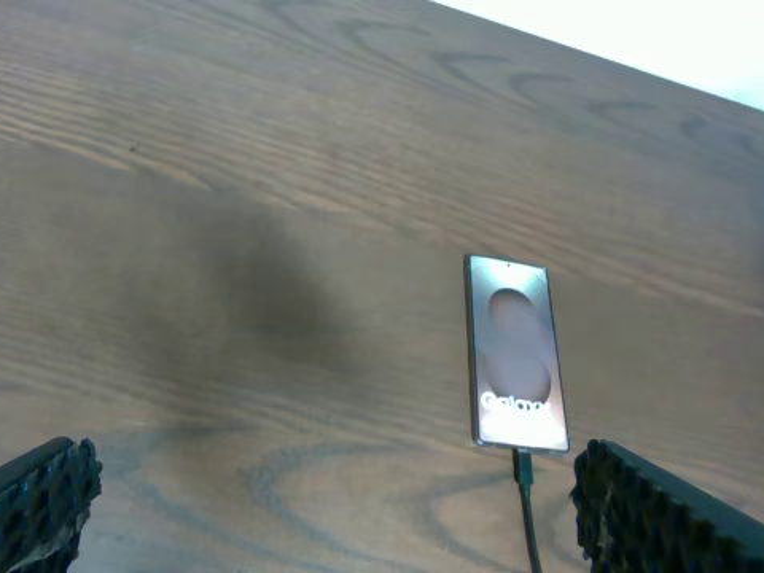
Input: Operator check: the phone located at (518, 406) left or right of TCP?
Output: right
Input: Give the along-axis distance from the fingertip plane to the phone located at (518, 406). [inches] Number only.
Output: 9.7
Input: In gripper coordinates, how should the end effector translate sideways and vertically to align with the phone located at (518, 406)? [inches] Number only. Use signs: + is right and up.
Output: (5.5, -7.3)
